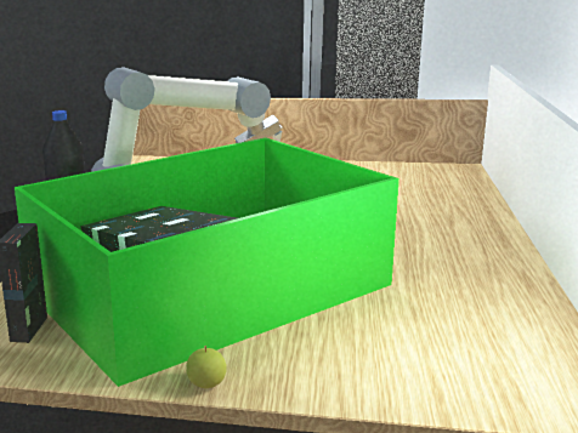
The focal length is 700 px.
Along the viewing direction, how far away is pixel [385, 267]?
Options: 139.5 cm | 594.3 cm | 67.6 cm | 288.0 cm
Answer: 139.5 cm
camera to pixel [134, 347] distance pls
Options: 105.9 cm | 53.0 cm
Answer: 105.9 cm
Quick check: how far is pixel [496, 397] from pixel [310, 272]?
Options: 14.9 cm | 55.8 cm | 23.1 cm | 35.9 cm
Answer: 35.9 cm
